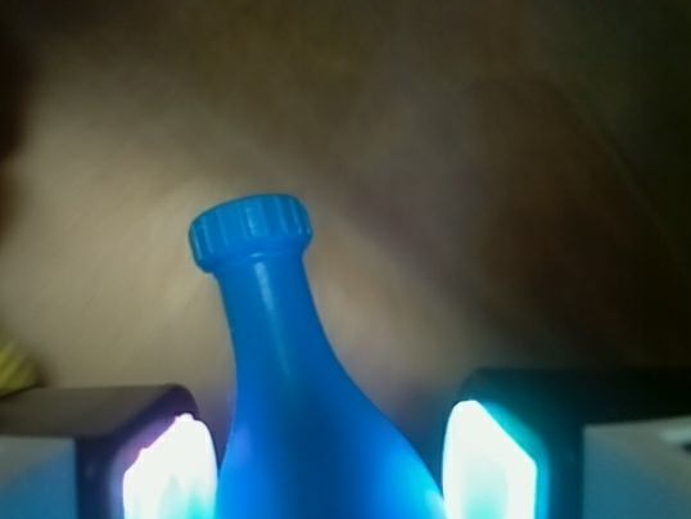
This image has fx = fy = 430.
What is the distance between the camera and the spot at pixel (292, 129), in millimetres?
approximately 94 millimetres
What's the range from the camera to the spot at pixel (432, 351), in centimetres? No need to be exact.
approximately 10 centimetres
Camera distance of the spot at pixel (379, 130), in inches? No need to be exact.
approximately 4 inches
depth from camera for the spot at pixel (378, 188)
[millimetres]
approximately 97 millimetres
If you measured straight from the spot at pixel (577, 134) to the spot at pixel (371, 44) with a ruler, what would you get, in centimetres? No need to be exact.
approximately 6 centimetres
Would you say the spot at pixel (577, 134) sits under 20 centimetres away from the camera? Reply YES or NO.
YES
